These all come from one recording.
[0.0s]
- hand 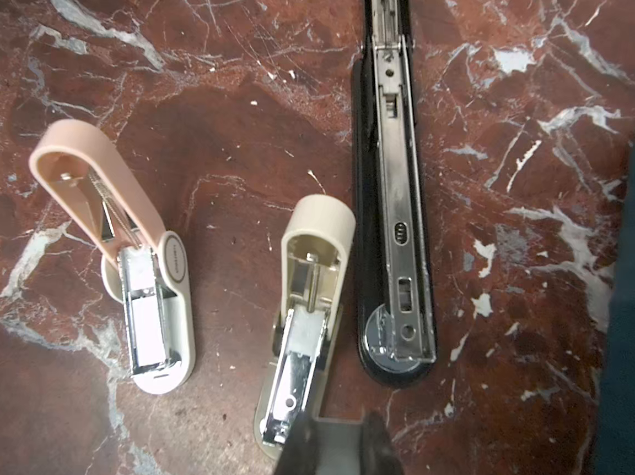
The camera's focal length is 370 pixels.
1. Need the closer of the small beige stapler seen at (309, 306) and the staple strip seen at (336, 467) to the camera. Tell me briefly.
The staple strip, by the look of it.
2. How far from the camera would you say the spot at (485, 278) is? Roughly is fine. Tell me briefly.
0.18 metres or so.
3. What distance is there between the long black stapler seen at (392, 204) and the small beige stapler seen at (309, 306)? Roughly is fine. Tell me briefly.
0.05 metres
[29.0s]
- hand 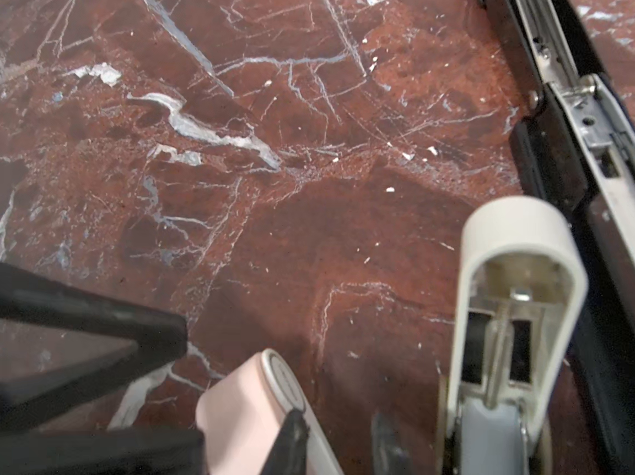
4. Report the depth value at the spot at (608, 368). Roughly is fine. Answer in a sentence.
It's about 0.11 metres away.
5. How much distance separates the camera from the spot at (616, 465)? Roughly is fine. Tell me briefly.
0.10 metres, roughly.
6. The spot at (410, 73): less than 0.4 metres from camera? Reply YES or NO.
YES
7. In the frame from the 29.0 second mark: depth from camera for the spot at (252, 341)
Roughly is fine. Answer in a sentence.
I'd estimate 0.15 metres.
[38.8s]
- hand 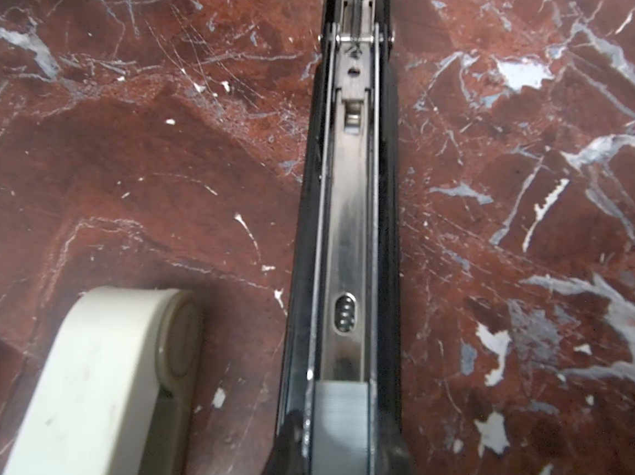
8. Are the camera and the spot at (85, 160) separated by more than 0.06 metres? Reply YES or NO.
YES
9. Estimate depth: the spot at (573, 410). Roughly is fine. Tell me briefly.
0.11 metres or so.
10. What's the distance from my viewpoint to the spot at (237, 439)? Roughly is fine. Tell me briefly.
Maybe 0.12 metres.
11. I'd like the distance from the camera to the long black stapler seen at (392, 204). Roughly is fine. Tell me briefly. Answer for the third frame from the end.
Maybe 0.16 metres.
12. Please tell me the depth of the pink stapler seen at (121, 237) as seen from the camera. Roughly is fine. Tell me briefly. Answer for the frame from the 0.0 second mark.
Approximately 0.17 metres.
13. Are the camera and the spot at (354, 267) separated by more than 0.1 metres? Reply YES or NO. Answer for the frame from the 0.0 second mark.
YES
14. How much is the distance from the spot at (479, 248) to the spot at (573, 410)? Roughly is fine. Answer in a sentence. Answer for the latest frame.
The distance is about 0.05 metres.
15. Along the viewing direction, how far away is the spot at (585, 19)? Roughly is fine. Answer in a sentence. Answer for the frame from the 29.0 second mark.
The camera is 0.17 metres from the spot at (585, 19).
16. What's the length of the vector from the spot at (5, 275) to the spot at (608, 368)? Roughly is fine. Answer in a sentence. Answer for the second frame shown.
I get 0.17 metres.
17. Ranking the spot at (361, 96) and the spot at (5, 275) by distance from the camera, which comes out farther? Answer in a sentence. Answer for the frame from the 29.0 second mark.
I'd go with the spot at (361, 96).
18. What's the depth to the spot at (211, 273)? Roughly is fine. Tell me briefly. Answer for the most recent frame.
Maybe 0.13 metres.
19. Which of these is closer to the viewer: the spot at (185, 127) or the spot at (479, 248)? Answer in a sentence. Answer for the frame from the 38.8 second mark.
That's the spot at (479, 248).
